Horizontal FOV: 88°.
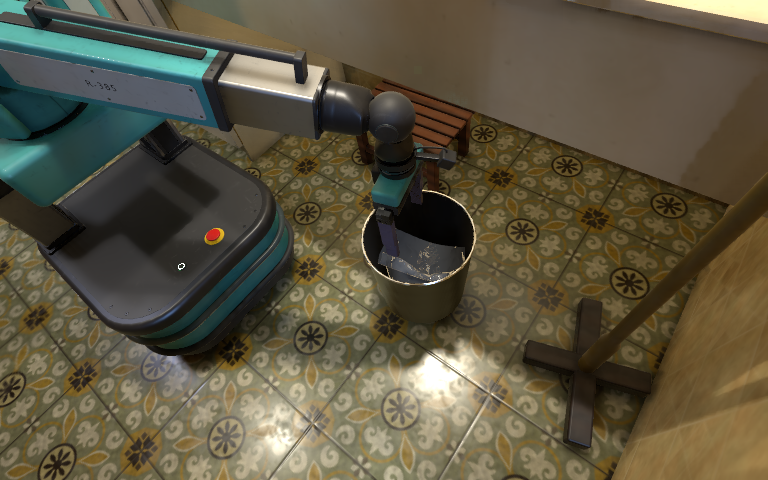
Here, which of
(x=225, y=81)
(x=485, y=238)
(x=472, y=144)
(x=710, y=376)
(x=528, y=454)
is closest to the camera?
(x=225, y=81)

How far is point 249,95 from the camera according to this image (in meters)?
0.550

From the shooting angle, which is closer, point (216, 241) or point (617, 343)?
point (617, 343)

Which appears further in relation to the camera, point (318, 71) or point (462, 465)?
point (462, 465)

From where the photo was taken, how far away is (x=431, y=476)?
86.2 centimetres

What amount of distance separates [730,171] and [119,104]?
32.13 inches

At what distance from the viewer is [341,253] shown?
3.947ft

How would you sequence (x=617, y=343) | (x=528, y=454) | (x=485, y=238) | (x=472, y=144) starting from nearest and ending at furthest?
(x=617, y=343)
(x=528, y=454)
(x=485, y=238)
(x=472, y=144)

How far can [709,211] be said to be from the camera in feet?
3.689

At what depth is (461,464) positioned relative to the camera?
86.7 centimetres

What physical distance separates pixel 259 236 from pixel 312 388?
399 mm

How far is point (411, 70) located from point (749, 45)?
0.421m

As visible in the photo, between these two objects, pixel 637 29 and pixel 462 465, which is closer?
pixel 637 29

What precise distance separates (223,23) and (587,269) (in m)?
1.228

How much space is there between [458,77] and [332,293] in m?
0.710

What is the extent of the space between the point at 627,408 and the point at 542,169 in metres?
0.719

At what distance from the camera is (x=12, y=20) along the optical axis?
0.553 meters

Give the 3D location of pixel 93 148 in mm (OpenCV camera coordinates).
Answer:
(-513, -162, 706)

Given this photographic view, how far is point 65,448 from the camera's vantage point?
992 millimetres

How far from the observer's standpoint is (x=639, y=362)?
93.3 cm

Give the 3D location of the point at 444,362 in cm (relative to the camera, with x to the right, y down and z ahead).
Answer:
(15.0, 30.3, 99.0)

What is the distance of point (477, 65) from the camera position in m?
0.569

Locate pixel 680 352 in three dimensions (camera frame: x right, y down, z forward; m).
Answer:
(0.625, 0.237, 0.843)
